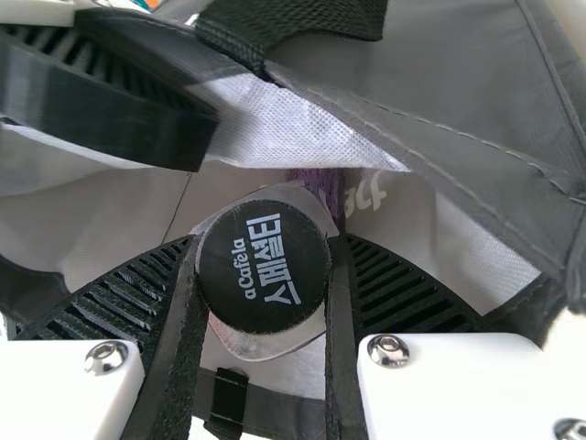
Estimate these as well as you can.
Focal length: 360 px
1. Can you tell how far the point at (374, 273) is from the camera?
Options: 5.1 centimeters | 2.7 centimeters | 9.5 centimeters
9.5 centimeters
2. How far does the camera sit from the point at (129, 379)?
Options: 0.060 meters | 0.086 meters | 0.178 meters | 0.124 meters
0.060 meters
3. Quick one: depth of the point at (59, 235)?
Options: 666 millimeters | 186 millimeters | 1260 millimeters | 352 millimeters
186 millimeters
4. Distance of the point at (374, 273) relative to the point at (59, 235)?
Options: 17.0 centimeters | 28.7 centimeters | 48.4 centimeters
17.0 centimeters
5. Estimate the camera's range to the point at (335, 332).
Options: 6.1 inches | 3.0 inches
3.0 inches
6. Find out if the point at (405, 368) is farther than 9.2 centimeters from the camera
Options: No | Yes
No
